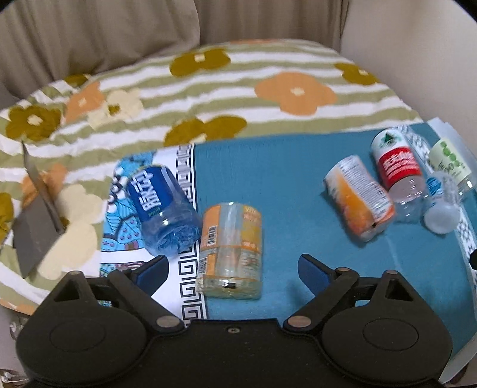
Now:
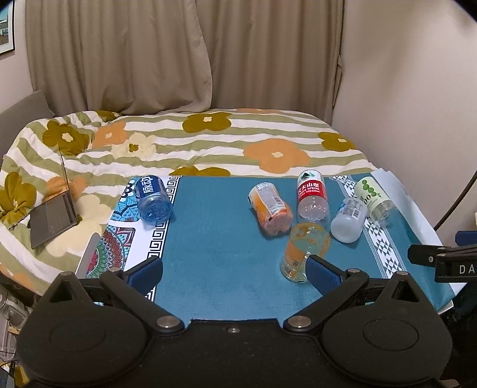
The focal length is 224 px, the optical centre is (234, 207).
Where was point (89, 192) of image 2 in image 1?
[71, 182]
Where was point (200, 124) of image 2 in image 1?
[192, 64]
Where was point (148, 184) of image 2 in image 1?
[147, 187]
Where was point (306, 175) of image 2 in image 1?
[388, 137]
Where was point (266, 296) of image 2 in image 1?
hidden
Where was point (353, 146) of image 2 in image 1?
[377, 80]
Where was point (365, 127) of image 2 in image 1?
[385, 59]
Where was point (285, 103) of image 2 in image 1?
[285, 34]
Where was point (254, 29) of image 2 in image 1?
out of view
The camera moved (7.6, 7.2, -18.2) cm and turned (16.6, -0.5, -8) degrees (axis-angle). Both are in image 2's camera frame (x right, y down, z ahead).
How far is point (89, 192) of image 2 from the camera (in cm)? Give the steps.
Match in image 1: (71, 182)
Lens distortion: too large to triangulate
Depth by eye ≈ 74.6 cm
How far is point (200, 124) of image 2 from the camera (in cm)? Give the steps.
Match in image 1: (192, 64)
Lens distortion: too large to triangulate
Depth by eye ≈ 110.3 cm
